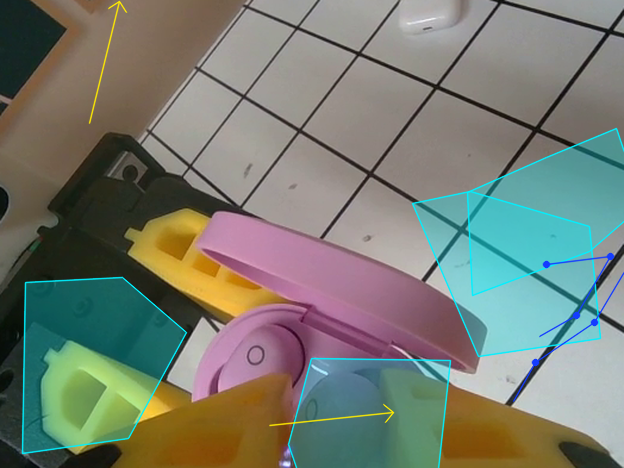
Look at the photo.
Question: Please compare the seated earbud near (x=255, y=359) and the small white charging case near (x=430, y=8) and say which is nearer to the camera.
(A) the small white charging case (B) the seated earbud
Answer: (B)

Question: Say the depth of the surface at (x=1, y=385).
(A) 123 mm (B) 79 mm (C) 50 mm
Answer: (A)

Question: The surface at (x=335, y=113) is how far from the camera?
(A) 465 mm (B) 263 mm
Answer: (A)

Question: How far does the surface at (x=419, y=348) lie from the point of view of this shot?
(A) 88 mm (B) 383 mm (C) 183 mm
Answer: (A)

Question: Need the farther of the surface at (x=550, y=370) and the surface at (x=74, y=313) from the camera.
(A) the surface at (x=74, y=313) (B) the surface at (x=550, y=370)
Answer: (B)

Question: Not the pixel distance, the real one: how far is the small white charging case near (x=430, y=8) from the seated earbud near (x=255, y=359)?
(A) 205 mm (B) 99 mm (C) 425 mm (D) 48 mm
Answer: (C)

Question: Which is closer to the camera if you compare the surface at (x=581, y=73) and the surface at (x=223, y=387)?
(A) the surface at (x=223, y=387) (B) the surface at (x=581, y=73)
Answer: (A)

